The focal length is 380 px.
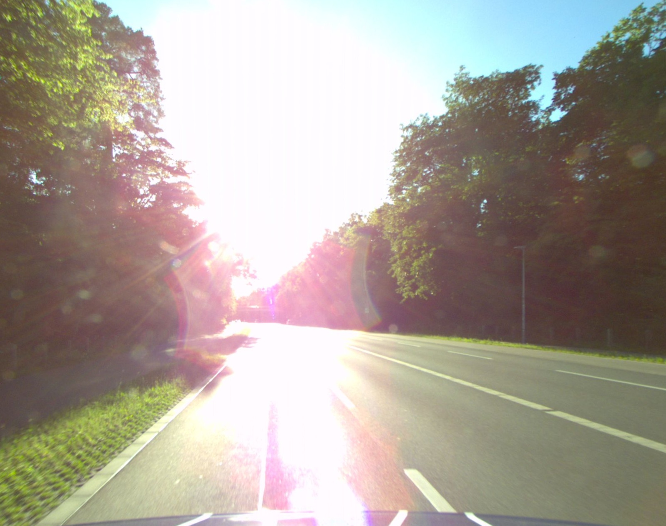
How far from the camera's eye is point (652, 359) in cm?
1379

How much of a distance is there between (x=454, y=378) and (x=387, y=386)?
7.29 ft

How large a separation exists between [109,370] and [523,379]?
1219 cm

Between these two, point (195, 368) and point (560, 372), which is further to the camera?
point (195, 368)

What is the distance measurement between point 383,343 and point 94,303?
19330 millimetres

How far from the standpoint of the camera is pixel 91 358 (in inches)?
561

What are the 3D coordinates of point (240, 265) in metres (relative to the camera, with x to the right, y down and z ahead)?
(-14.28, 0.44, 55.75)

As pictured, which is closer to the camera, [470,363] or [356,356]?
[470,363]

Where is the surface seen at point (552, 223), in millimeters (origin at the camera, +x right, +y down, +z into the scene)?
(13080, -2126, 26362)

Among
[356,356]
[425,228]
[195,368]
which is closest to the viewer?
[195,368]

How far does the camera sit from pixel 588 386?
8771 mm

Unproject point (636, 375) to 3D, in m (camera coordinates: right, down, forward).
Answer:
(7.11, 2.79, 10.02)

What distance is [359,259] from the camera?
63.2m

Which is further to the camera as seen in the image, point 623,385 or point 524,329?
point 524,329

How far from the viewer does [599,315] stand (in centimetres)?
2263

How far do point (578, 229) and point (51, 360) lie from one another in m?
24.7

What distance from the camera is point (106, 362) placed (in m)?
13.5

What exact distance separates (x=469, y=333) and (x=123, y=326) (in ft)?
87.3

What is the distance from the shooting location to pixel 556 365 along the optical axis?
12.0 meters

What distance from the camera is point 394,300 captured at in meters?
53.3

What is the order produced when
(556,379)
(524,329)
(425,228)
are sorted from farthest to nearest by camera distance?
1. (425,228)
2. (524,329)
3. (556,379)

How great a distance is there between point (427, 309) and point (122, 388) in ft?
147

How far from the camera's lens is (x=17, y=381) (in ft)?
29.7
